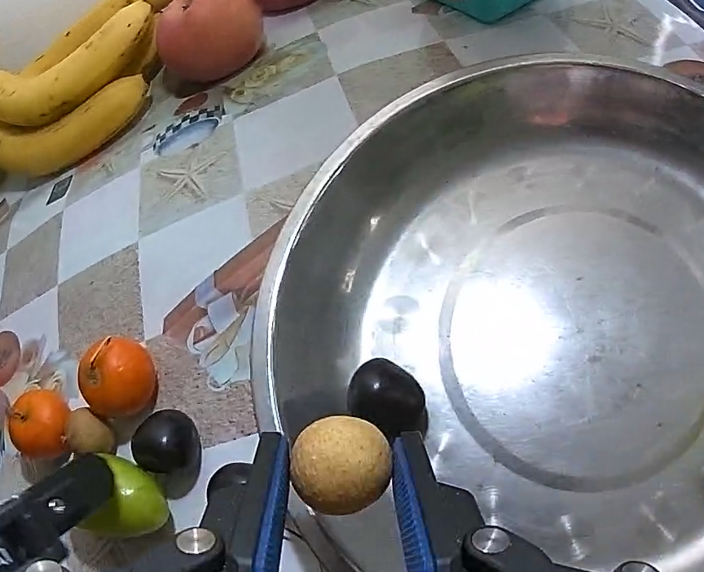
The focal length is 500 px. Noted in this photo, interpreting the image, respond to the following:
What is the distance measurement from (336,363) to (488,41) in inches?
8.04

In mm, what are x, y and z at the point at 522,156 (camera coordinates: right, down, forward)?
(76, -59, 210)

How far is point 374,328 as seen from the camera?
0.196m

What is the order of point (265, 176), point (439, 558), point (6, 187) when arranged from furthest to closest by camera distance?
point (6, 187) → point (265, 176) → point (439, 558)

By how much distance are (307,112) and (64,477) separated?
0.712 feet

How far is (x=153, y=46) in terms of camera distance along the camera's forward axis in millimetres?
323

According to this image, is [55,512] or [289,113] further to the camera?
[289,113]

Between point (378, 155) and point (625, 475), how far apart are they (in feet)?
0.514

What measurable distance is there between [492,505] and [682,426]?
75 millimetres

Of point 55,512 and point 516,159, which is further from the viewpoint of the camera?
point 516,159

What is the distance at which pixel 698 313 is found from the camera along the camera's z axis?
16.0 centimetres

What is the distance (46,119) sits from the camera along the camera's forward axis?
0.304m

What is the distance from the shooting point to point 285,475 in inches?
4.05

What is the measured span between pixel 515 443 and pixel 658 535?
0.064 metres

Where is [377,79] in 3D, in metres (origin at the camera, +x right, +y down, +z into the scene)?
(0.015, -0.116, 0.264)

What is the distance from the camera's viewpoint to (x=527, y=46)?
0.249m

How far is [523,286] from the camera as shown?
0.616 feet

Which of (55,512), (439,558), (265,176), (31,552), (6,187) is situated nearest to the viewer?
(439,558)

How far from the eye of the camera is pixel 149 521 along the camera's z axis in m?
0.167

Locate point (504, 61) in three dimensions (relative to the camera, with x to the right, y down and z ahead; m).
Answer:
(0.068, -0.100, 0.199)

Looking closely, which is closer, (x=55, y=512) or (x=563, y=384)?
(x=55, y=512)

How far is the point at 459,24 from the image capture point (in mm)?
271

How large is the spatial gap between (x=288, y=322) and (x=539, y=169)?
0.127 metres
